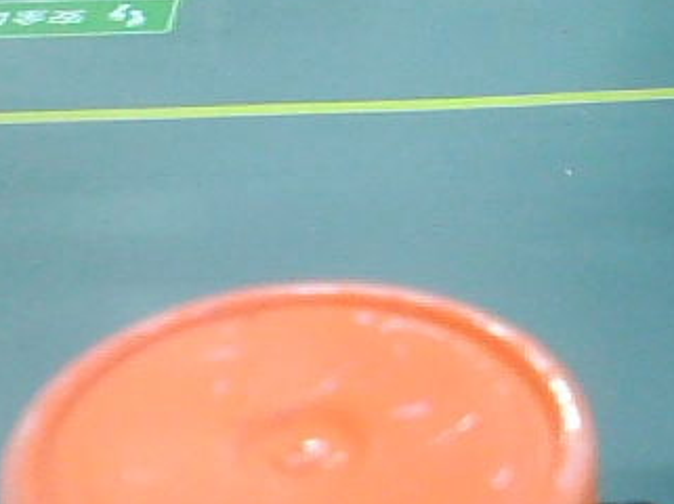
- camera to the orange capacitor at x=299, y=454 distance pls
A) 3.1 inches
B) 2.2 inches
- A)
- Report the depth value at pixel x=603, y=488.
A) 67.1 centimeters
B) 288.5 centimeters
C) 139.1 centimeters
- C)
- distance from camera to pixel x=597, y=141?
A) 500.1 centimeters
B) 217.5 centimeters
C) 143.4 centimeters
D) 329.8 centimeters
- B)
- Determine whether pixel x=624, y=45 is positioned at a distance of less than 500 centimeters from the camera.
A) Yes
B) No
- A)
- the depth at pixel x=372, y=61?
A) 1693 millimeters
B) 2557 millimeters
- B)
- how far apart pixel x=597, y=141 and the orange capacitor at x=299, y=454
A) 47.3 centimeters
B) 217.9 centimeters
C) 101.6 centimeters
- B)
